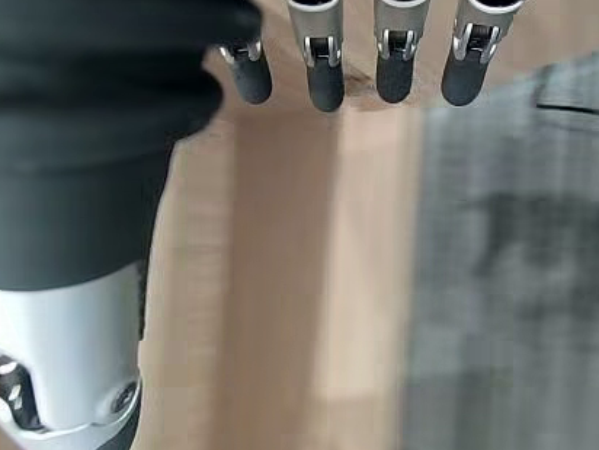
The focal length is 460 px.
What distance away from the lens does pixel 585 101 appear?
0.59 m

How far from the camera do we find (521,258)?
63.5 centimetres

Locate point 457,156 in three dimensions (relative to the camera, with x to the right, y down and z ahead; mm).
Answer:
(238, -104, 686)

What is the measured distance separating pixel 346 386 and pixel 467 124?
432 millimetres

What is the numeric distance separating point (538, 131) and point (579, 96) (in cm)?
6.4

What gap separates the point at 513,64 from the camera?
0.59m

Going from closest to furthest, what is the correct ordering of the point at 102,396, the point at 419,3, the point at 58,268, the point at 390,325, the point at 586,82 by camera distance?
the point at 58,268 → the point at 102,396 → the point at 419,3 → the point at 586,82 → the point at 390,325

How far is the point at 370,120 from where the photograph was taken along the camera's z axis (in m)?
0.69

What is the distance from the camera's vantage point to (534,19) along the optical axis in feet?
1.56

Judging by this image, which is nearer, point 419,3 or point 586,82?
point 419,3

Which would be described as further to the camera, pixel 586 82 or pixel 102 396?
pixel 586 82

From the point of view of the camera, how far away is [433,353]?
2.298 feet

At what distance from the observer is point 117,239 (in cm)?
7.4

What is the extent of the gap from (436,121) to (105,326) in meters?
0.69

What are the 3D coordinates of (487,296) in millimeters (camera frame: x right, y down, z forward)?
(269, 101, 659)

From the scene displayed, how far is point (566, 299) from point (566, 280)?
0.02 meters

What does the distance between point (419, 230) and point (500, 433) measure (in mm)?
298

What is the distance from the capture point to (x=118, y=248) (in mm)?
76

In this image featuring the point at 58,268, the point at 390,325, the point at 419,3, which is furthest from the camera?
the point at 390,325

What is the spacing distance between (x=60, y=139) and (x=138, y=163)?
12mm

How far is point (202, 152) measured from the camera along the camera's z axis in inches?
31.38

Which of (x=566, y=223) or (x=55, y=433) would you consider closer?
(x=55, y=433)

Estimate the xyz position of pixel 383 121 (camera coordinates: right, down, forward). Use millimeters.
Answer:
(127, -157, 684)
